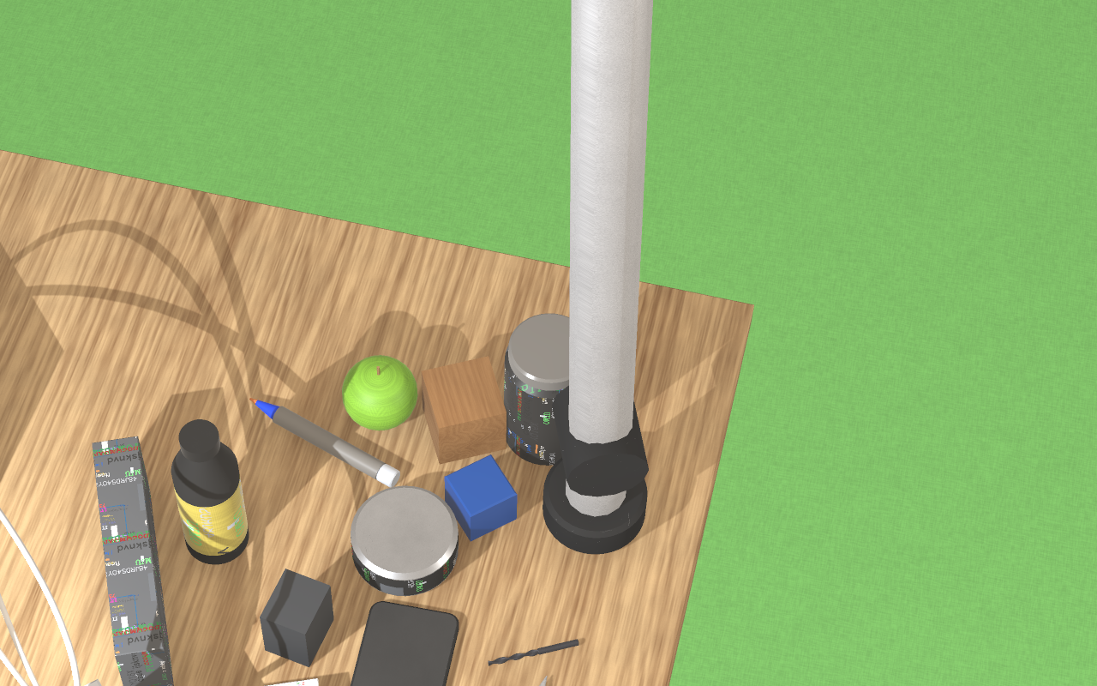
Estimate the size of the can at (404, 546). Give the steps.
Actual size ≈ 8.8 cm
Edge pixels: (404, 486), (404, 595)
Size in pixels = 595 − 486 = 109 px
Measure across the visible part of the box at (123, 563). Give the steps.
Actual size ≈ 3.9 cm
Edge pixels: (105, 566), (157, 560)
Size in pixels = √((157 − 105)² + (566 − 560)²) = 52 px
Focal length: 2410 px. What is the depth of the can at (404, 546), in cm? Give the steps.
Depth = focal length × actual size ÷ size in pixels = 2410 × 8.8 ÷ 109 = 194.6 cm
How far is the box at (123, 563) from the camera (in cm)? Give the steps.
Depth = focal length × actual size ÷ size in pixels = 2410 × 3.9 ÷ 52 = 180.8 cm
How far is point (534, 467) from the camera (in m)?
1.978
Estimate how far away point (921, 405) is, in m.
2.878
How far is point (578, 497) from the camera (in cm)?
190.0
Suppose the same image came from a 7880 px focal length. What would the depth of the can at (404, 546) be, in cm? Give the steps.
Depth = focal length × actual size ÷ size in pixels = 7880 × 8.8 ÷ 109 = 636.2 cm
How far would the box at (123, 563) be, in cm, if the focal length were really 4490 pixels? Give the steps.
Depth = focal length × actual size ÷ size in pixels = 4490 × 3.9 ÷ 52 = 336.8 cm
